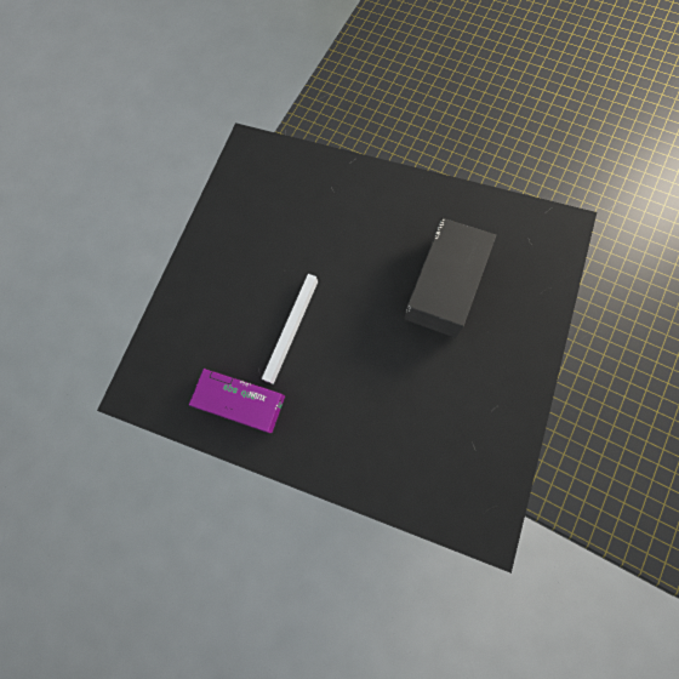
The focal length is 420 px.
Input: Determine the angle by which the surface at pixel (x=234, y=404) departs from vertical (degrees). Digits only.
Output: 90
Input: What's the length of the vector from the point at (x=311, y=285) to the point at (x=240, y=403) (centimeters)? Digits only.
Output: 13.1
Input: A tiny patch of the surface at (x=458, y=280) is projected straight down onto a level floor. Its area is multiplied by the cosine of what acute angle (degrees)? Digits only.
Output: 0
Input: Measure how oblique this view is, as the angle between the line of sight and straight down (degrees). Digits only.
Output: 16
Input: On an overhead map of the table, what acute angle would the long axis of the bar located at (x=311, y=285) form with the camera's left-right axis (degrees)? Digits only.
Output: 68
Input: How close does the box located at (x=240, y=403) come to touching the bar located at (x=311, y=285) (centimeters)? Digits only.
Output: 0.7
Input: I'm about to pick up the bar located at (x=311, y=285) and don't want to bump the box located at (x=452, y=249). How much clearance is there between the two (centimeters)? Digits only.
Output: 9.5
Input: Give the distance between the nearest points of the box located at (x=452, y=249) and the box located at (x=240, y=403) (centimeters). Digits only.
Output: 13.7
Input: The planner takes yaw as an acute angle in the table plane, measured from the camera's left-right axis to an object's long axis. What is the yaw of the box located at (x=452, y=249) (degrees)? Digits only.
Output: 67
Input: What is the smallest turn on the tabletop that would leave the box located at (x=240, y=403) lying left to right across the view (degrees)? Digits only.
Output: 18
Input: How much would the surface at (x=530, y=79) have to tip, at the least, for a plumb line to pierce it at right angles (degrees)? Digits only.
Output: 0
